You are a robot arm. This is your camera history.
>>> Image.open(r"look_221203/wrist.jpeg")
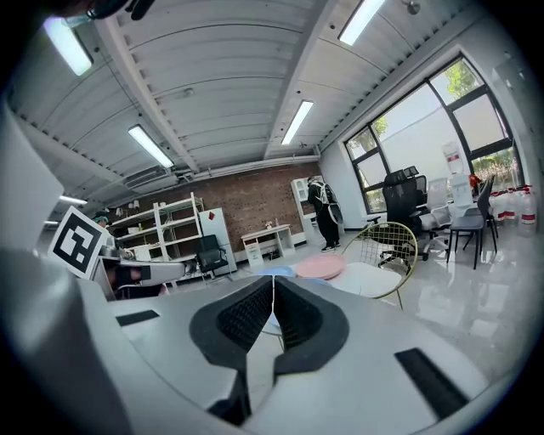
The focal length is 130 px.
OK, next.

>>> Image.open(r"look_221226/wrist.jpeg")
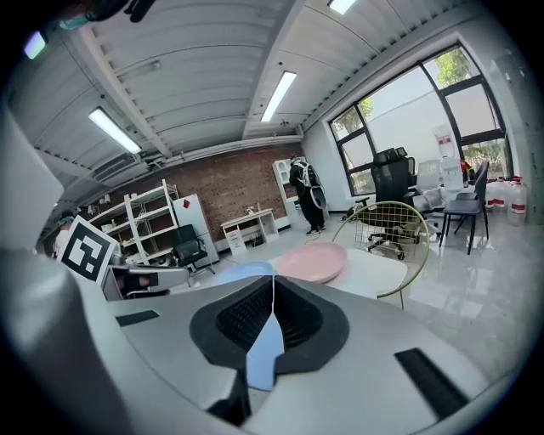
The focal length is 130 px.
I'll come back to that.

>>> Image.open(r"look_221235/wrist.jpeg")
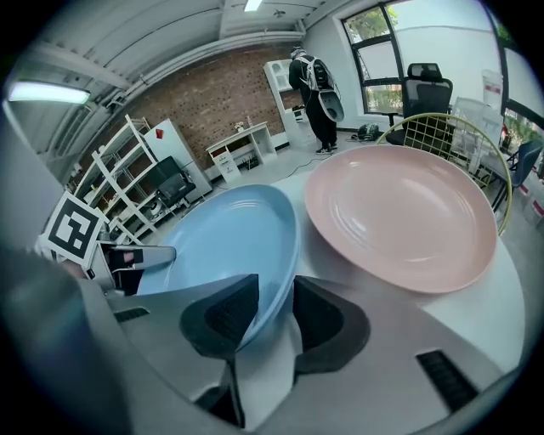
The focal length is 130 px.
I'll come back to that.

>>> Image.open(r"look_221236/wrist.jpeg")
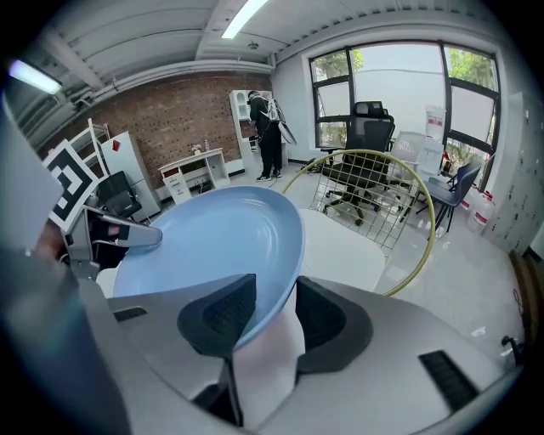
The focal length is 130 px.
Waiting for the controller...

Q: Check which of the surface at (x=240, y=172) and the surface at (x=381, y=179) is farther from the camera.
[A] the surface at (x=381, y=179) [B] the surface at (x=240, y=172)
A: B
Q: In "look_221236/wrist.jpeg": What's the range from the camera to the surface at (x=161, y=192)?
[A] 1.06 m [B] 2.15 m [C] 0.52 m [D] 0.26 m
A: B
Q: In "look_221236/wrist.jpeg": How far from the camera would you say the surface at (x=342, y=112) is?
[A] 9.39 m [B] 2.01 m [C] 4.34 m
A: B
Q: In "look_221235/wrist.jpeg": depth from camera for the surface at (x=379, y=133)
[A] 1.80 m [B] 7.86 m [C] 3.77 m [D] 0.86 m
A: A
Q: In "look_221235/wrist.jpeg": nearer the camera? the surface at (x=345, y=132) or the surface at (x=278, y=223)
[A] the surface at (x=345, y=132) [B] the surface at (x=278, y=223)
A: B
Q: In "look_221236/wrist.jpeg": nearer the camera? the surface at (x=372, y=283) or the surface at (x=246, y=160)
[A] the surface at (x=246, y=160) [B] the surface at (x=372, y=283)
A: B
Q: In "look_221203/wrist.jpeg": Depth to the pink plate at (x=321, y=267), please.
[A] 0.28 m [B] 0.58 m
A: B
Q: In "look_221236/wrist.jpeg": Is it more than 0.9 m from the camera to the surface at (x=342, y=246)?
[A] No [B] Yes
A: A
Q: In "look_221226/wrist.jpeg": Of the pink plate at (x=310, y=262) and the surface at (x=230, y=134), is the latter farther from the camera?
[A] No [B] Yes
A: B
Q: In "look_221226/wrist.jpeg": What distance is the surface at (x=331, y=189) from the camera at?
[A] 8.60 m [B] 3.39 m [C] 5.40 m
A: B
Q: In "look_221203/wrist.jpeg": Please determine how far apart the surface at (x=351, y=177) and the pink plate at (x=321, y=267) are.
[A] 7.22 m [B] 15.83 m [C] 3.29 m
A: C
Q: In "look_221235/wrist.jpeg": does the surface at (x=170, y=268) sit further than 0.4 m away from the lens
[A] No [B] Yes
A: A
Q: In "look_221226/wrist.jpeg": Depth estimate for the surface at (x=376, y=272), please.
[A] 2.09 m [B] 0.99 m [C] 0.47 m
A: C
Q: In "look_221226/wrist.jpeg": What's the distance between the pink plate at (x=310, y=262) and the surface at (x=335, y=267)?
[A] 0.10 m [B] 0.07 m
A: A
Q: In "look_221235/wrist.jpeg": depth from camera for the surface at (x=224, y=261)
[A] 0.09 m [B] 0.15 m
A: B
